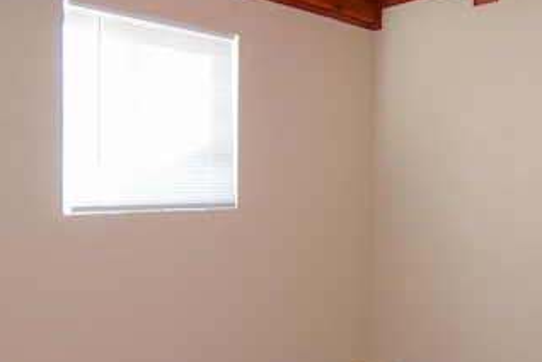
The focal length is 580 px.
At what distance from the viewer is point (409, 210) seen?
3865 millimetres

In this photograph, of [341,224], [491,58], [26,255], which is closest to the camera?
[26,255]

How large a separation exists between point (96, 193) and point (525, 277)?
2325 millimetres

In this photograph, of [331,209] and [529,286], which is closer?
[529,286]

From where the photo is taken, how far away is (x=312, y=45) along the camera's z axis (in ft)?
12.5

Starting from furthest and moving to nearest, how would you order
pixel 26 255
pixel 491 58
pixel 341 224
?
pixel 341 224
pixel 491 58
pixel 26 255

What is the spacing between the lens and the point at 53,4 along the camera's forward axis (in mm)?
2845

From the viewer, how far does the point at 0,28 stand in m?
2.73

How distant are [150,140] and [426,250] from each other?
1851 millimetres

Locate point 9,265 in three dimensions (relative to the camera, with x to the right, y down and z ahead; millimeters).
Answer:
(-1086, 359, 2742)

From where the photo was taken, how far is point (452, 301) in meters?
3.59

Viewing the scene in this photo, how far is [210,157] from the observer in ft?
11.1

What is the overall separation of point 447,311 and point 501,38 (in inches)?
68.4

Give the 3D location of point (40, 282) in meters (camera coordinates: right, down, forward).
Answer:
(-0.99, 0.45, 2.81)

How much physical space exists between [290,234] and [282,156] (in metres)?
0.49

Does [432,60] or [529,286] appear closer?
[529,286]

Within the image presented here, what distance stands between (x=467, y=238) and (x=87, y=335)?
215 centimetres

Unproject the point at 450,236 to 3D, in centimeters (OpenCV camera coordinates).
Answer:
(115, 35, 359)

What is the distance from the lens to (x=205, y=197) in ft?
11.0

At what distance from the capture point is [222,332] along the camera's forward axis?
3376 millimetres

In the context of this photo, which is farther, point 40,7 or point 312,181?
point 312,181

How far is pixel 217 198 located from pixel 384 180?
1.27 m

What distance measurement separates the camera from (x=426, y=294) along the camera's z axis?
375cm
